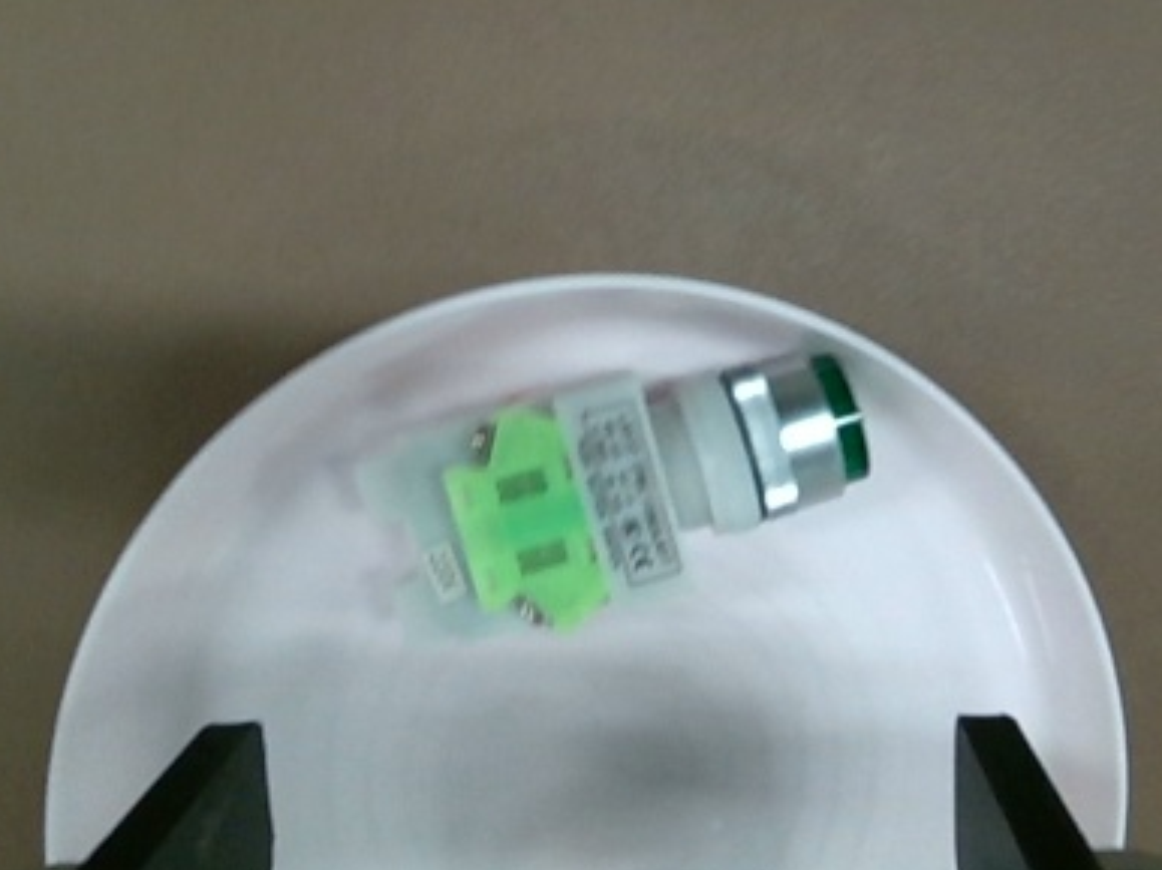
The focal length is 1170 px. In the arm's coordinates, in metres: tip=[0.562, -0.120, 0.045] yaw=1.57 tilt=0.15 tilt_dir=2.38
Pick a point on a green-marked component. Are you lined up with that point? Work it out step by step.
Green-marked component: pixel (522, 528)
Spot straight below the gripper: (597, 636)
Error right in the picture ~ -0.013 m
Error up in the picture ~ 0.026 m
Picture right, in the arm's axes = (cos(yaw), sin(yaw)) = (cos(1.57), sin(1.57)) = (0.001, 1.000)
Picture up, in the arm's axes = (-sin(yaw), cos(yaw)) = (-1.000, 0.001)
Move = error right * picture right + error up * picture up = -0.013 * (0.001, 1.000) + 0.026 * (-1.000, 0.001) = (-0.026, -0.013) m
Target = tip + move = (0.562, -0.120) + (-0.026, -0.013) = (0.536, -0.133) m
Length of the move = sqrt((-0.026)**2 + (-0.013)**2) = 0.029 m
Lined up (within 0.02 m)? 0.029 >= 0.02, so no
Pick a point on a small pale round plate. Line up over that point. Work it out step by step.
Small pale round plate: pixel (736, 730)
Spot straight below the gripper: (597, 636)
Error right in the picture ~ 0.026 m
Error up in the picture ~ -0.019 m
Picture right, in the arm's axes = (cos(yaw), sin(yaw)) = (cos(1.57), sin(1.57)) = (0.001, 1.000)
Picture up, in the arm's axes = (-sin(yaw), cos(yaw)) = (-1.000, 0.001)
Move = error right * picture right + error up * picture up = 0.026 * (0.001, 1.000) + (-0.019) * (-1.000, 0.001) = (0.019, 0.026) m
Target = tip + move = (0.562, -0.120) + (0.019, 0.026) = (0.581, -0.094) m
Length of the move = sqrt(0.019**2 + 0.026**2) = 0.032 m
Lined up before the move (within 0.02 m)? 0.032 >= 0.02, so no
